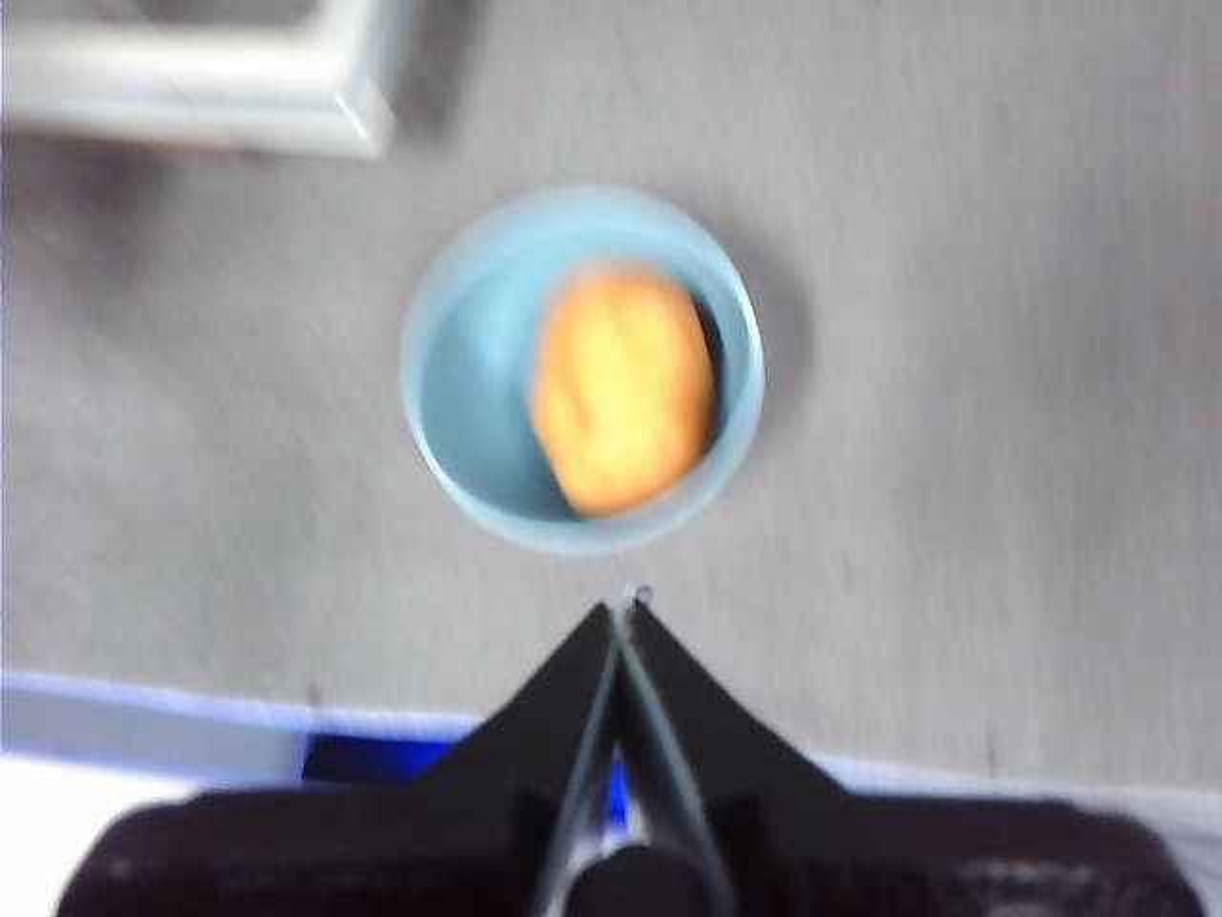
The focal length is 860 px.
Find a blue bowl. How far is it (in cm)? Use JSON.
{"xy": [478, 310], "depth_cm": 31.8}
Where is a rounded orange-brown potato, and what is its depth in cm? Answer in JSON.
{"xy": [621, 400], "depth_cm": 27.9}
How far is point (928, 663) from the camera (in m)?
0.304
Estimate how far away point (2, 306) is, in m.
0.396
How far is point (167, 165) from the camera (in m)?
0.398
